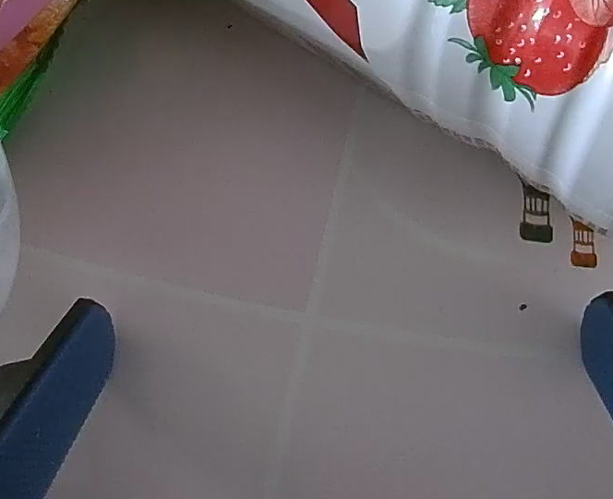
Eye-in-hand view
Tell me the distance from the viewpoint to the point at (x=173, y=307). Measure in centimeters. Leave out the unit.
12.6
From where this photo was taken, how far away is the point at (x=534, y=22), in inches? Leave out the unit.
3.2
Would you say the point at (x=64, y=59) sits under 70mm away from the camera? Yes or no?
no
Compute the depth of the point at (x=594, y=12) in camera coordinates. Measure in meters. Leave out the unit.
0.075
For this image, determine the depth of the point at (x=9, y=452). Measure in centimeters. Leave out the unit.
7.1
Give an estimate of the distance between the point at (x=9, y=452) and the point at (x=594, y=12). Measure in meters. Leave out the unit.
0.111
